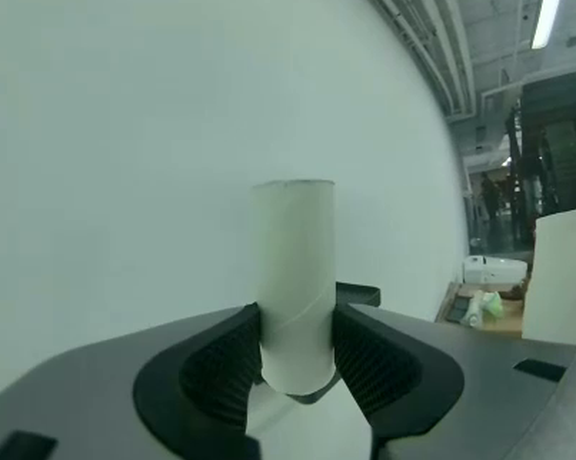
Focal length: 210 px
Where in the image can you see a tube? [298, 270]
Camera distance of the spot at pixel [435, 152]? No need to be exact. Roughly 1310 millimeters.
For the spot at pixel [157, 149] and the spot at pixel [378, 50], whose distance to the camera is larger? the spot at pixel [378, 50]
